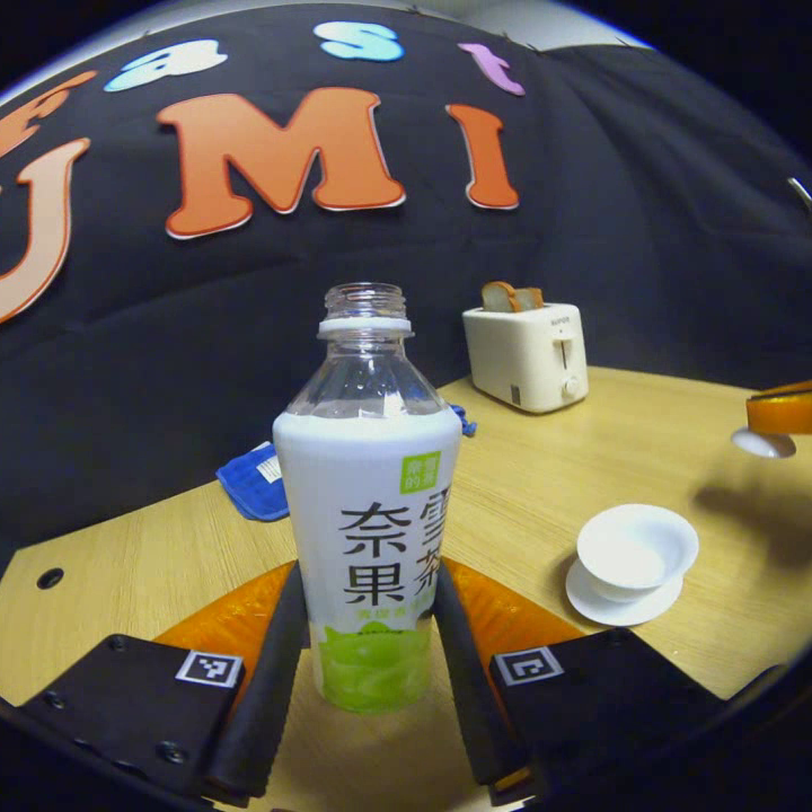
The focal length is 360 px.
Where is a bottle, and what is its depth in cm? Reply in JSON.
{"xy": [365, 430], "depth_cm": 8.7}
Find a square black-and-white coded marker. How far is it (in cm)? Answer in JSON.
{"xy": [210, 669], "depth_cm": 6.0}
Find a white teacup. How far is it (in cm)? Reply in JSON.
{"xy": [636, 539], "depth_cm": 15.8}
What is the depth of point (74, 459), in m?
0.38
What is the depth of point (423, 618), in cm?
10.9
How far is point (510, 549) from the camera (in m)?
0.24
